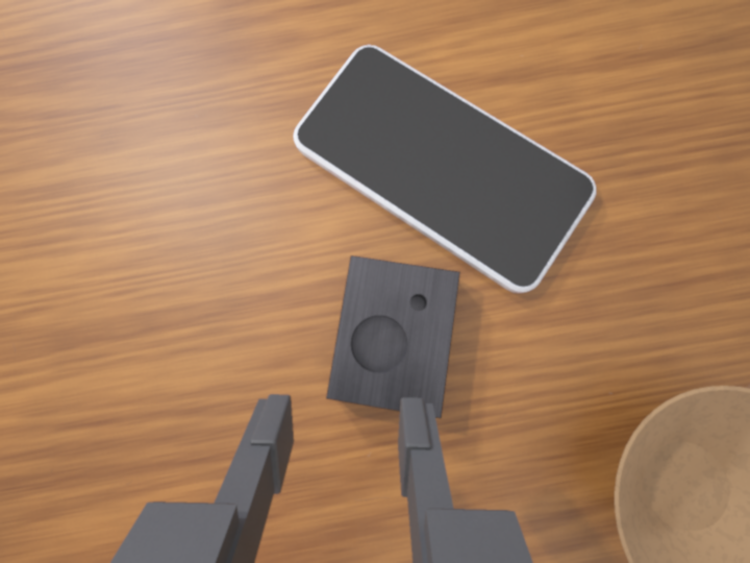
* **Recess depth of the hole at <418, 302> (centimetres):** 1.2 cm
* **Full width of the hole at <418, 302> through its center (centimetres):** 0.8 cm
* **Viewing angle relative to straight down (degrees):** 9 degrees
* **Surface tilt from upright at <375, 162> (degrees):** 90 degrees
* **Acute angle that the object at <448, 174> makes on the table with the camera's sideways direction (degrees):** 35 degrees
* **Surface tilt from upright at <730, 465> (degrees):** 46 degrees
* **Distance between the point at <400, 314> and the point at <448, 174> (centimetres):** 7.6 cm
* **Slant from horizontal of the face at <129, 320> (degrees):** 0 degrees
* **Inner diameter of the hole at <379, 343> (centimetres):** 2.6 cm
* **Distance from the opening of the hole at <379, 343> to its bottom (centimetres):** 0.9 cm
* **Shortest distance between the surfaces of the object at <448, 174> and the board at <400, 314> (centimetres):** 0.9 cm
